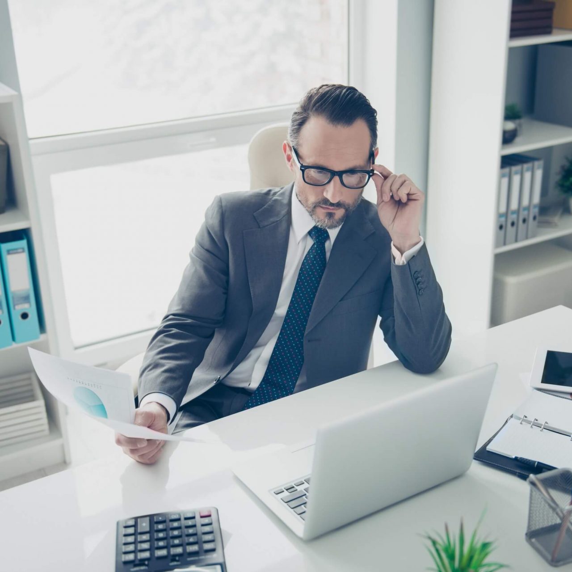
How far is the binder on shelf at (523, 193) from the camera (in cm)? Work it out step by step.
Edges: (522, 157), (526, 238)
Physical span ~ 33.8 cm
Span in pixels = sqrt((526 - 522)**2 + (238 - 157)**2) = 81 px
Focal length ~ 720 px
Depth = focal length * physical span / span in pixels = 720 * 33.8 / 81 = 300.4 cm
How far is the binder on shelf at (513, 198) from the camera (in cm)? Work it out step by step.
Edges: (515, 162), (511, 243)
Physical span ~ 33.2 cm
Span in pixels = sqrt((515 - 511)**2 + (243 - 162)**2) = 81 px
Depth = focal length * physical span / span in pixels = 720 * 33.2 / 81 = 295.1 cm
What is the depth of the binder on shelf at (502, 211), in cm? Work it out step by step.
Edges: (505, 166), (499, 247)
Physical span ~ 32.7 cm
Span in pixels = sqrt((505 - 499)**2 + (247 - 166)**2) = 81 px
Depth = focal length * physical span / span in pixels = 720 * 32.7 / 81 = 290.7 cm
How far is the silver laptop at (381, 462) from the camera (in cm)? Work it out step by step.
Edges: (245, 486), (496, 365)
Physical span ~ 42.0 cm
Span in pixels = sqrt((496 - 245)**2 + (486 - 365)**2) = 279 px
Depth = focal length * physical span / span in pixels = 720 * 42.0 / 279 = 108.4 cm
